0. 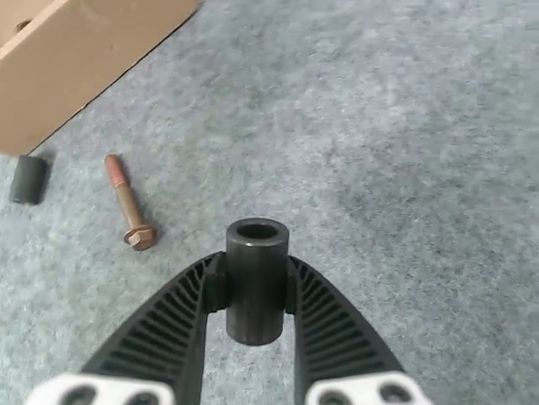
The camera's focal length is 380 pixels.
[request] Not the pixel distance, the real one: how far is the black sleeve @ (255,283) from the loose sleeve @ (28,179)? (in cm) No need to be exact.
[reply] 24cm.
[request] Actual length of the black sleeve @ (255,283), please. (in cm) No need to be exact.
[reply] 4cm.
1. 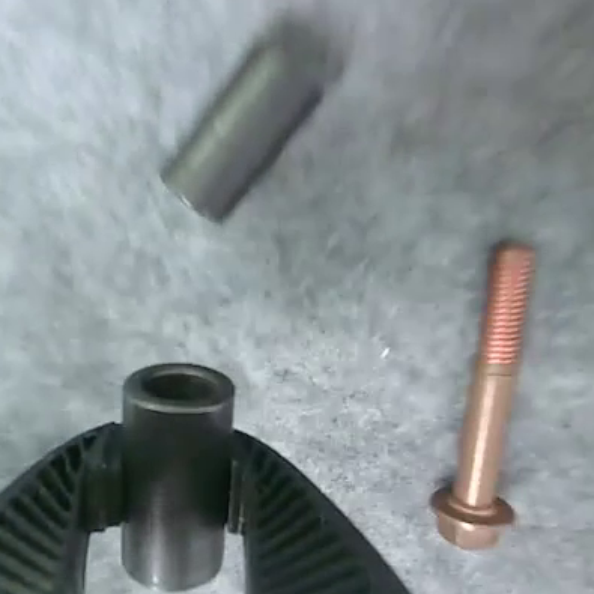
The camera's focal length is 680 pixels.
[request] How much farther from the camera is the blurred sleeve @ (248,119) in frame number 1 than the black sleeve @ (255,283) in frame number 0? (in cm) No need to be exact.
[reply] 3cm.
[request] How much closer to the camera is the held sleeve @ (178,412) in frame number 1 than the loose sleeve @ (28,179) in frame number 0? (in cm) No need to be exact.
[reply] 16cm.
